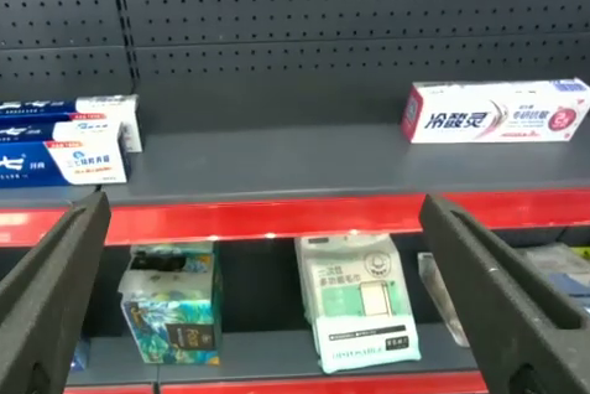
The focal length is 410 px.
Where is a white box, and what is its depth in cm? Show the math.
Position in the image: (496, 110)
Endpoints: (499, 82), (500, 141)
Apparent span = √((500 − 499)² + (141 − 82)²) = 59 px
Real span ≈ 6.4 cm
Depth = focal length × real span ÷ apparent span = 410 × 6.4 ÷ 59 = 44.5 cm
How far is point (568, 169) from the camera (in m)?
0.408
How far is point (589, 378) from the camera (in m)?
0.068
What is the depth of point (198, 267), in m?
0.610
